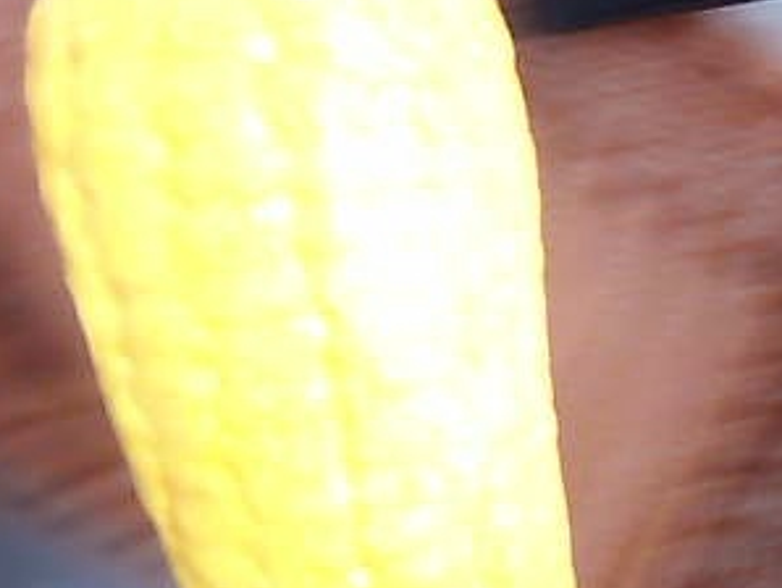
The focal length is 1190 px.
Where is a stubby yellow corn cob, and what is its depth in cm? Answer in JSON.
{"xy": [279, 124], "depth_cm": 10.5}
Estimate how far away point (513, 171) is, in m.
0.121
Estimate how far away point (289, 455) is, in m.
0.117
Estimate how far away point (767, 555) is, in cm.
38.6
